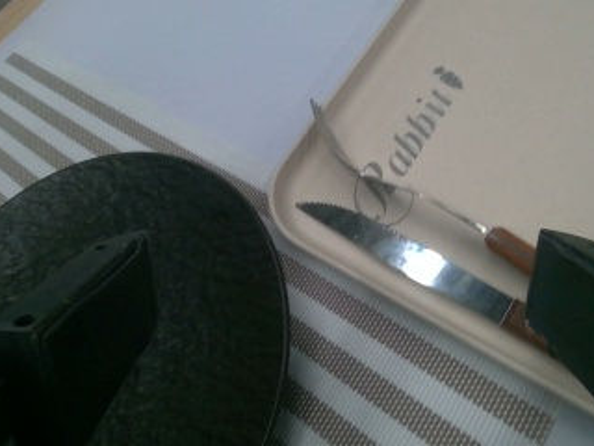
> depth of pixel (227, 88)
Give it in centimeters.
~26.7 cm
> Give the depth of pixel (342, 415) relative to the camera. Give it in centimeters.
~16.6 cm
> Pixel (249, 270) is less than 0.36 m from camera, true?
yes
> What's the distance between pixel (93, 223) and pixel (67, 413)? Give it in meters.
~0.180 m
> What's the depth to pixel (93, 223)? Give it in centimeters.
~22.3 cm
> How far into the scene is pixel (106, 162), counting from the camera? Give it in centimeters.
~23.0 cm
